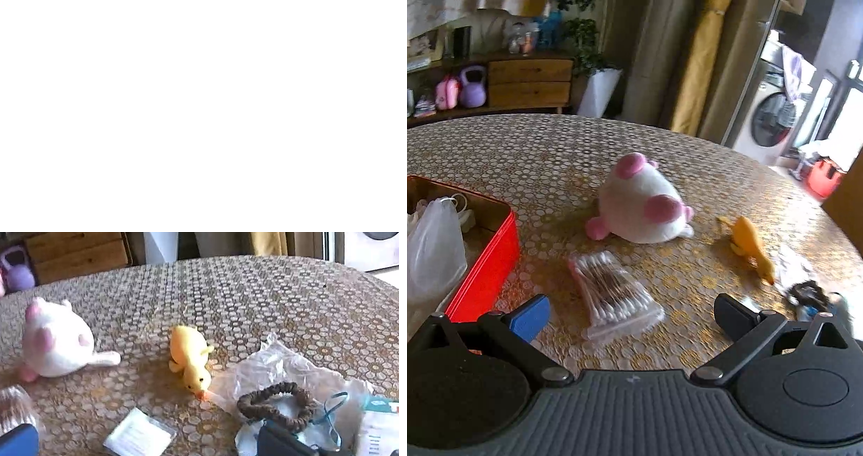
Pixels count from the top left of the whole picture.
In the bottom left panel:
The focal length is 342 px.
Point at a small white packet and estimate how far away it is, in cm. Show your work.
Pixel: (141, 439)
Opposite edges: (119, 423), (160, 455)
Span in pixels = √((160 − 119)² + (455 − 423)²) = 52 px
Actual span ≈ 4.8 cm
Distance = focal length × actual span / span in pixels = 342 × 4.8 / 52 = 31.6 cm
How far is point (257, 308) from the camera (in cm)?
47.7
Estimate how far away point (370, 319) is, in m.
0.390
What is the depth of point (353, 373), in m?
0.316
